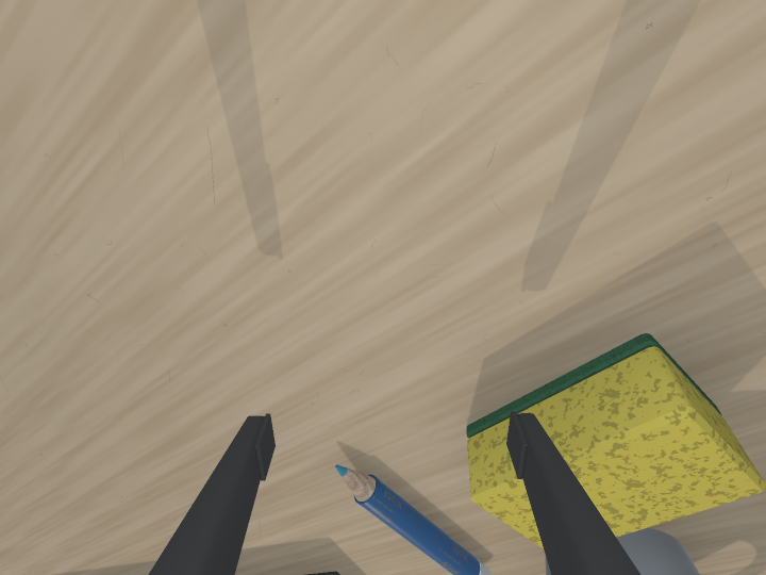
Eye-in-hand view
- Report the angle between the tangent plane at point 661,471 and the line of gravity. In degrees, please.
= 90
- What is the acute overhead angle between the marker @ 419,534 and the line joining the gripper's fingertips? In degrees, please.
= 53
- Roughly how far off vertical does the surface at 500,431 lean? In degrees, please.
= 1
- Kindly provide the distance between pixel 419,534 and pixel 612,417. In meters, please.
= 0.135
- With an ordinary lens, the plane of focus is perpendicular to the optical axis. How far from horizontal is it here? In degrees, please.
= 36
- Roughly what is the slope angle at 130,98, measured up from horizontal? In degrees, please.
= 0
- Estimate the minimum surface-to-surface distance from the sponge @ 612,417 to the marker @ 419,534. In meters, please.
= 0.057
